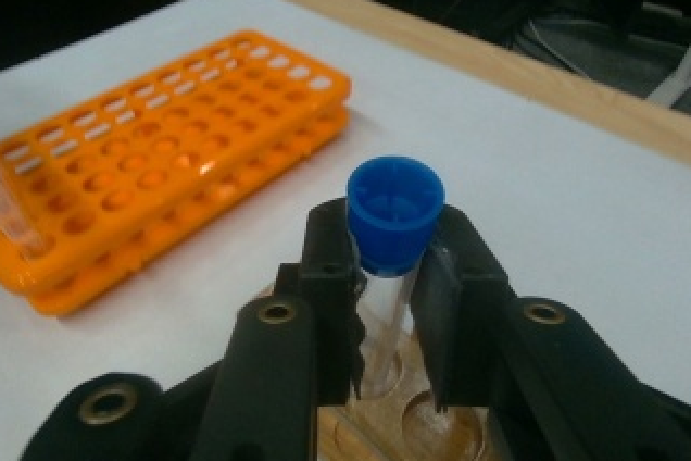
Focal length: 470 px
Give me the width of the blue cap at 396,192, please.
1.3 cm

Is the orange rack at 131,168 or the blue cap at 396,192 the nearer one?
the blue cap

